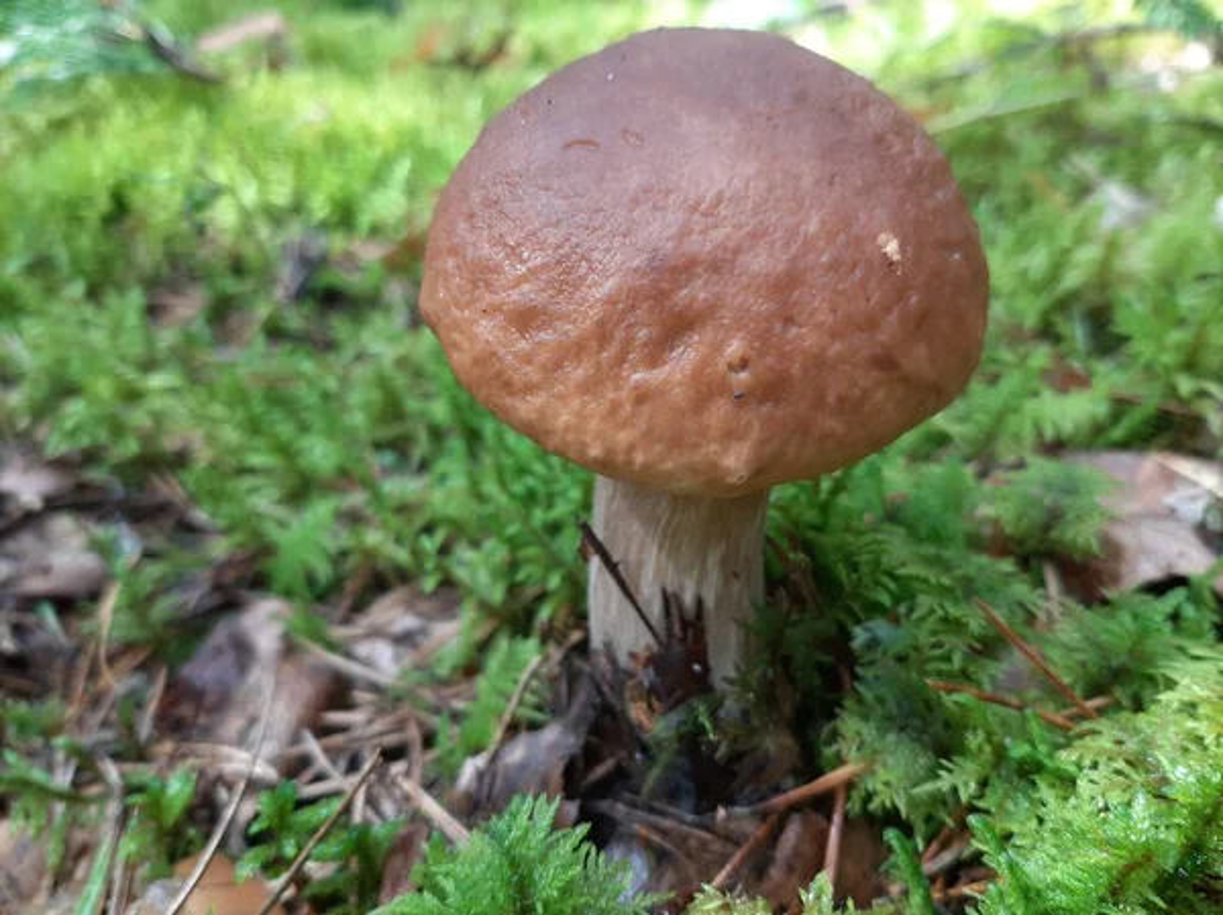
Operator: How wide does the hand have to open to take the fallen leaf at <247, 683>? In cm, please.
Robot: It's about 2.9 centimeters across.
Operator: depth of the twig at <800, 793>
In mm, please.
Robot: Maybe 176 millimeters.
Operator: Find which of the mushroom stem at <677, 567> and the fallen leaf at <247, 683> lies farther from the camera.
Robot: The fallen leaf is the farther one.
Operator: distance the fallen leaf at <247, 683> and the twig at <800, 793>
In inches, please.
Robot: It comes to 4.4 inches.
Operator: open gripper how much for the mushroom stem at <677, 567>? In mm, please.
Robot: I'd say 29 millimeters.
